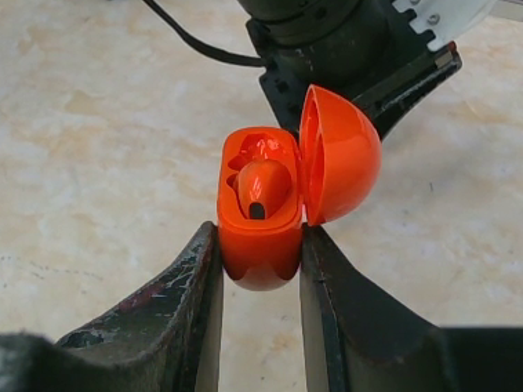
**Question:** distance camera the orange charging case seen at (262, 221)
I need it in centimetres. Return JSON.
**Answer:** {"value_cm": 12.2}

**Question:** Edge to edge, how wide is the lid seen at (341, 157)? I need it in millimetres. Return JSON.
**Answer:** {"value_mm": 20}

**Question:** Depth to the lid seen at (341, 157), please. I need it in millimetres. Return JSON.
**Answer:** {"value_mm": 121}

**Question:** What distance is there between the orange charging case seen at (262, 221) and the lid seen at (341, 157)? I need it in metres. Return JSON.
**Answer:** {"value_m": 0.023}

